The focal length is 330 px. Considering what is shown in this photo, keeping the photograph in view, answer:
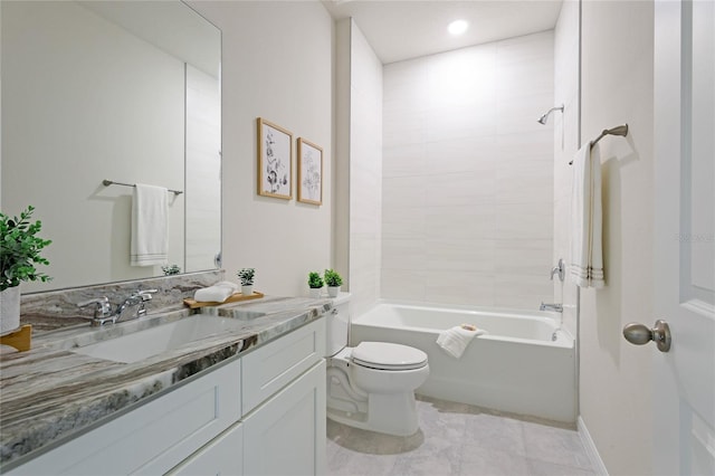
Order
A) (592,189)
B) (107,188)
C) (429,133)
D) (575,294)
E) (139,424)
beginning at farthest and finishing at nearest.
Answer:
(429,133) > (575,294) > (592,189) > (107,188) > (139,424)

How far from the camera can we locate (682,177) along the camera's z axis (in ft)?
1.92

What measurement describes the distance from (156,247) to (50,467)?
866 mm

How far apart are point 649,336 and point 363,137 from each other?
2.54 m

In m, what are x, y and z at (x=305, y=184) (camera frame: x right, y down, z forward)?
(-0.34, -0.35, 2.22)

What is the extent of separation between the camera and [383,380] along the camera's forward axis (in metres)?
1.90

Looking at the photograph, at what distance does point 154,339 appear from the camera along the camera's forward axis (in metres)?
1.08

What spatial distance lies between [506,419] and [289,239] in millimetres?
1769

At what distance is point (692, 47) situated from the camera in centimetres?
56

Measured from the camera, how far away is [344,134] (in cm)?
263

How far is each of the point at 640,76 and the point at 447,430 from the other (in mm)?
1949

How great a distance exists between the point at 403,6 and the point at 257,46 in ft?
4.41

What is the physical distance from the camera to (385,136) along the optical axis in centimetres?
334

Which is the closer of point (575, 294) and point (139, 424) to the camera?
point (139, 424)

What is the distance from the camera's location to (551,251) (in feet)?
9.12

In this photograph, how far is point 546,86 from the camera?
2803 millimetres

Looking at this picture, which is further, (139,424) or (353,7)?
(353,7)

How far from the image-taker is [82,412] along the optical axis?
50 centimetres

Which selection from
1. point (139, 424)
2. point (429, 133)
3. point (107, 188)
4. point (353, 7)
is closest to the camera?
point (139, 424)

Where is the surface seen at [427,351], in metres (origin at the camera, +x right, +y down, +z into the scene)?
(0.50, 0.82, 2.41)

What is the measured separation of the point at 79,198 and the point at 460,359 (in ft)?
7.36

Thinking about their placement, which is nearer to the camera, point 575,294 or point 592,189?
point 592,189

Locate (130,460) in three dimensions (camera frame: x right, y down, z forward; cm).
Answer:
(-40, 40, 59)
